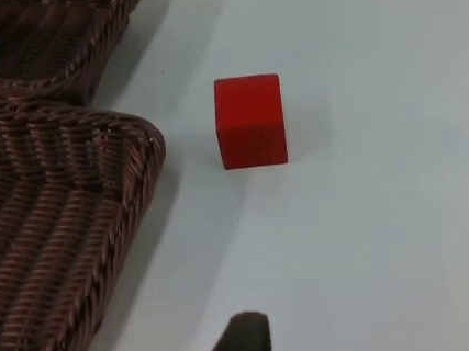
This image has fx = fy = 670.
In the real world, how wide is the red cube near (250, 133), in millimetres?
46
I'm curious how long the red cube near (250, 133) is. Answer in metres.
0.065
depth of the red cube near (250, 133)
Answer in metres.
0.468
